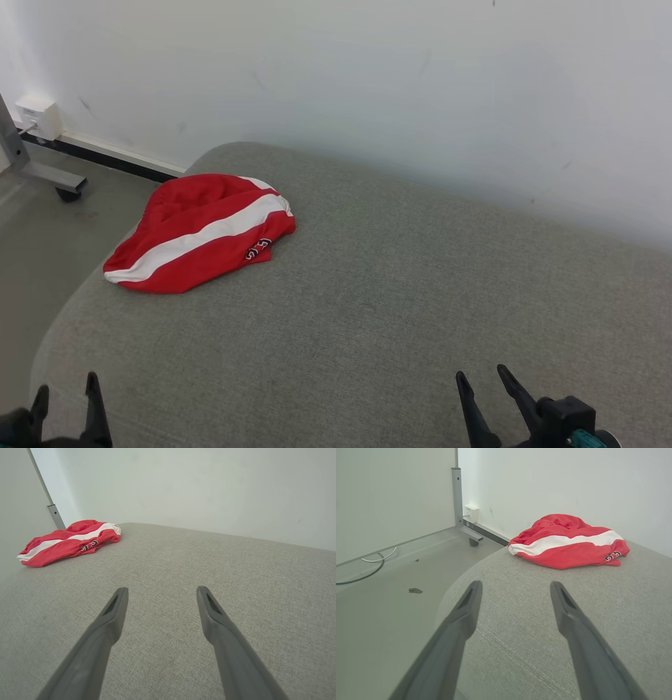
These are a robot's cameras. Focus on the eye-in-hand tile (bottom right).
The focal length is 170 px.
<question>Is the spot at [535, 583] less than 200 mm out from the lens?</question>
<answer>nope</answer>
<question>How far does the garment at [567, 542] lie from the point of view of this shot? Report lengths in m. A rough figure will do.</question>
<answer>0.34</answer>
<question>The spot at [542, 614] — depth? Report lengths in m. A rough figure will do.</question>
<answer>0.24</answer>
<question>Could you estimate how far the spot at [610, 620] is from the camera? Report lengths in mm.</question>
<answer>233</answer>
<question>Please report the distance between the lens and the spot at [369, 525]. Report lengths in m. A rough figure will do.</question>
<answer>0.67</answer>
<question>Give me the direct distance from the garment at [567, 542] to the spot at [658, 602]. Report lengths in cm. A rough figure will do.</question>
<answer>18</answer>
